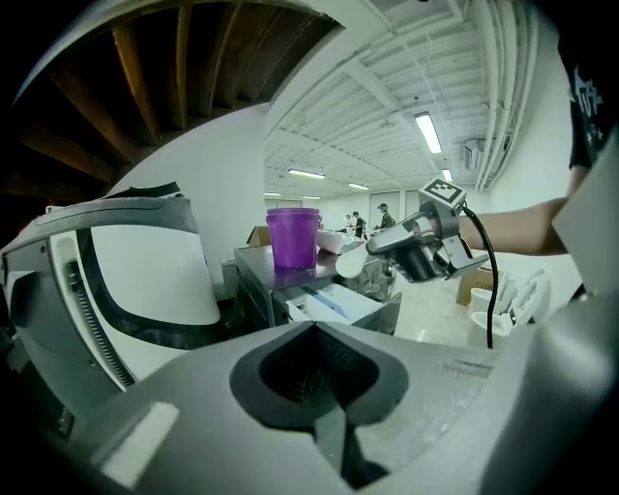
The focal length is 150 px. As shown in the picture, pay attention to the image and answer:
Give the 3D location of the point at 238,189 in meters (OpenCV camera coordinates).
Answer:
(-0.802, -0.670, 1.460)

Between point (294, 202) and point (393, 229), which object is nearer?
point (393, 229)

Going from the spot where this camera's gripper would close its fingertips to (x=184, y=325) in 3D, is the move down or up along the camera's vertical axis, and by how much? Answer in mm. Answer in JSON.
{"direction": "down", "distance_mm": 140}

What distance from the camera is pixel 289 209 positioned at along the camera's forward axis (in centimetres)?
37.3

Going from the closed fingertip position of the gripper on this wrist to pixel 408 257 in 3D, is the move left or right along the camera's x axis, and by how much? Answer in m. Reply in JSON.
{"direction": "right", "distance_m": 0.150}

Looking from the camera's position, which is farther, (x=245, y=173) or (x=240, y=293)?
(x=245, y=173)

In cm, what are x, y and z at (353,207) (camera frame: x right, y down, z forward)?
(148.6, -145.5, 485.6)

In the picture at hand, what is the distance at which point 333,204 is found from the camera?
16.572ft

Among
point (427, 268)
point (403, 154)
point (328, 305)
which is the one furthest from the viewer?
point (403, 154)

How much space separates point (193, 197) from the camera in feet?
3.801

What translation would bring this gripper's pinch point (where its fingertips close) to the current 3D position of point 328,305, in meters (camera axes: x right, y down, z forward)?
(0.031, 0.071, 0.197)

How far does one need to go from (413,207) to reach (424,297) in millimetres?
3414

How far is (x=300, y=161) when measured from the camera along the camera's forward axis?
3.480m

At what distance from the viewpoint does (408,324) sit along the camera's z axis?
1566 millimetres

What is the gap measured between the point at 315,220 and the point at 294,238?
0.265ft

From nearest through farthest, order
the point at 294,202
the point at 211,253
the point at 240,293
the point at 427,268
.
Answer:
the point at 427,268 < the point at 240,293 < the point at 211,253 < the point at 294,202

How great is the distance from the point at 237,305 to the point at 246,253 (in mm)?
357

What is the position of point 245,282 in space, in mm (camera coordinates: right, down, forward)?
(-241, 124, 504)

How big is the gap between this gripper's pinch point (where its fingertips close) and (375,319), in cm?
16.6

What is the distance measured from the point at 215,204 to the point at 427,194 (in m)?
1.675

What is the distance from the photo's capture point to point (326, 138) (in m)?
2.448

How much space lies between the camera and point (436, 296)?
208.3 cm

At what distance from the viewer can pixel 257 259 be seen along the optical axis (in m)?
0.494

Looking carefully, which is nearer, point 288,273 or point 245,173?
point 288,273

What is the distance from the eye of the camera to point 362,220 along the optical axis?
4749mm

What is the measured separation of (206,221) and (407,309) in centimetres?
284.9

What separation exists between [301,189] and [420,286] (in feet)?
14.515
